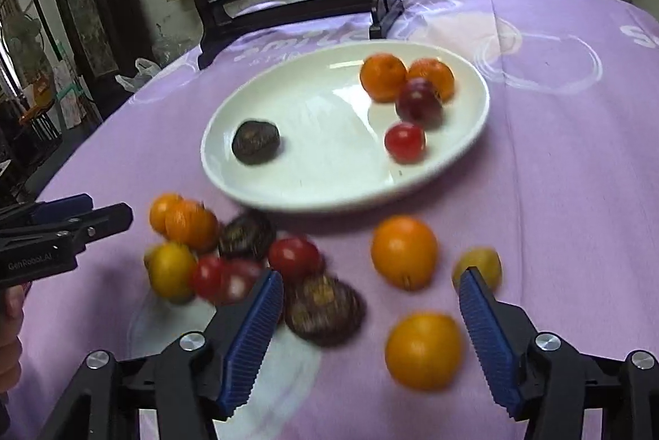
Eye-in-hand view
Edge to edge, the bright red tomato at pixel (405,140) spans one inch.
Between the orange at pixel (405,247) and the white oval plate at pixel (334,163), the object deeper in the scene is the white oval plate.
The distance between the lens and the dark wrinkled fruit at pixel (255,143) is eleven inches.
